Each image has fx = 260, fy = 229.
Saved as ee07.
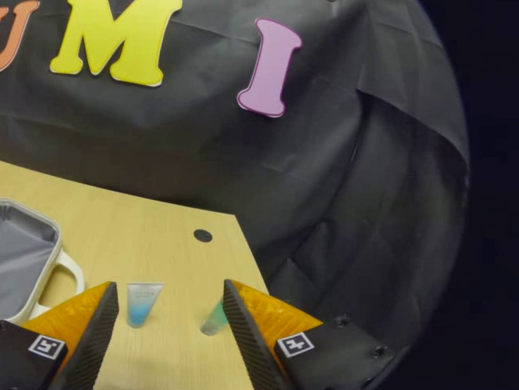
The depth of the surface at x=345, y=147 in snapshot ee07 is 0.88 meters.
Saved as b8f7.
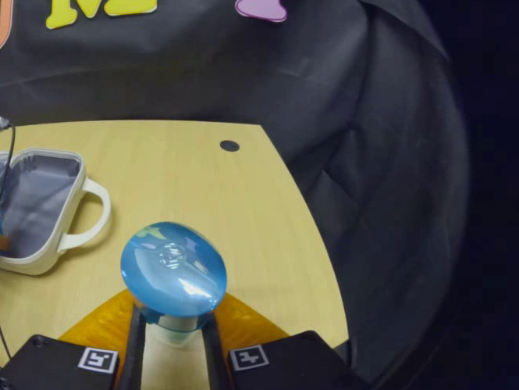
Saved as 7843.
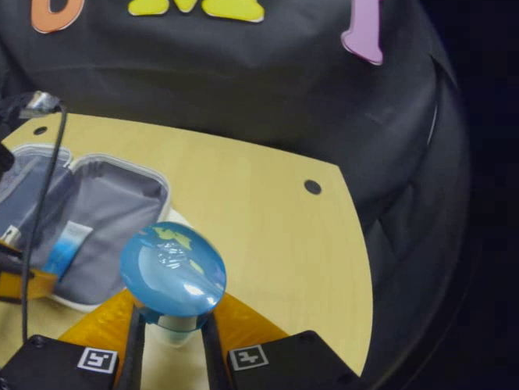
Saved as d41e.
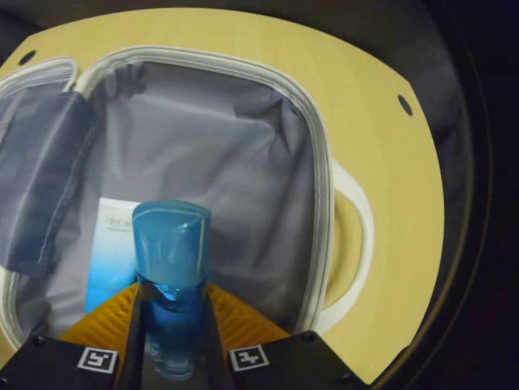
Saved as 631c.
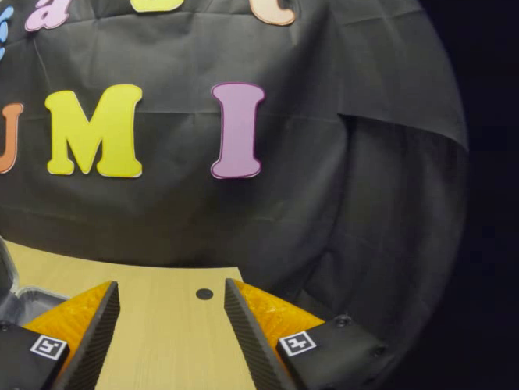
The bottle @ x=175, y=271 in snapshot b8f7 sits 0.08 meters from the camera.
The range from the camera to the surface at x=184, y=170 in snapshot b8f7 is 0.54 meters.
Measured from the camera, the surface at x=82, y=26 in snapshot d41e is 0.29 meters away.
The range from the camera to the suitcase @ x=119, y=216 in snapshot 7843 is 0.39 meters.
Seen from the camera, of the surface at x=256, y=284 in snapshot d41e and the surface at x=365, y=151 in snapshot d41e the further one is the surface at x=365, y=151 in snapshot d41e.
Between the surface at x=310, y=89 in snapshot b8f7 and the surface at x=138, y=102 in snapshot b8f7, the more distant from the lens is the surface at x=310, y=89 in snapshot b8f7.
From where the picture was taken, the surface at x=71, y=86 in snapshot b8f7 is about 0.48 meters away.
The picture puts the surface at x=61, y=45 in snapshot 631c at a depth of 0.43 meters.
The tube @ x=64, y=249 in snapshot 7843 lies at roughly 0.30 meters from the camera.
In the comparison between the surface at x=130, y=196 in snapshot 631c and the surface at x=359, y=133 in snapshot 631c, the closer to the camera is the surface at x=130, y=196 in snapshot 631c.
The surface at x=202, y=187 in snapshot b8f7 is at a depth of 0.51 meters.
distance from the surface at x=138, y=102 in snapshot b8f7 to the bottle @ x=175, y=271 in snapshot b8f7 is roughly 0.69 meters
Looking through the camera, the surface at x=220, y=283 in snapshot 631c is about 0.77 meters away.
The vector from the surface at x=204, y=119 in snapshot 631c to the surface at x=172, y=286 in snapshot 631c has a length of 0.59 meters.
